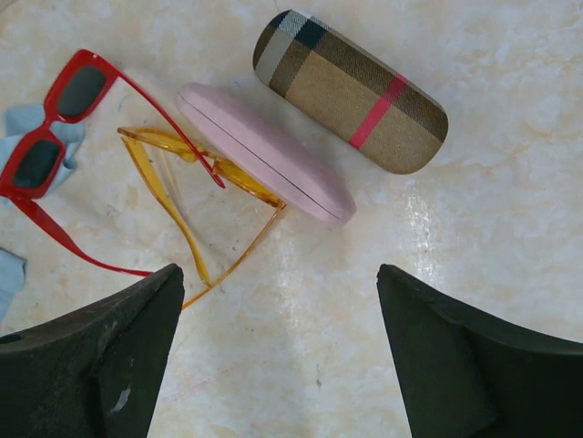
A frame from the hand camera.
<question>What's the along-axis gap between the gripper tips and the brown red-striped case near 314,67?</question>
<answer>The brown red-striped case near 314,67: 6.7 inches.</answer>
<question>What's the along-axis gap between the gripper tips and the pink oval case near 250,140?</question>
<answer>The pink oval case near 250,140: 4.7 inches.</answer>
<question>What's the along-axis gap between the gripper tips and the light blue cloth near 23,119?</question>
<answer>The light blue cloth near 23,119: 8.1 inches.</answer>
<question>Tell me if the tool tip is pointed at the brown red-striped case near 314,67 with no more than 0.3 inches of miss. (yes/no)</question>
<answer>No</answer>
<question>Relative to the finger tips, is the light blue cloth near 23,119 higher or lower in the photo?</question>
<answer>In the photo, the light blue cloth near 23,119 appears higher than the finger tips.</answer>
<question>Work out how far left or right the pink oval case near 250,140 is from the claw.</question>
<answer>1.0 inches left or so.</answer>
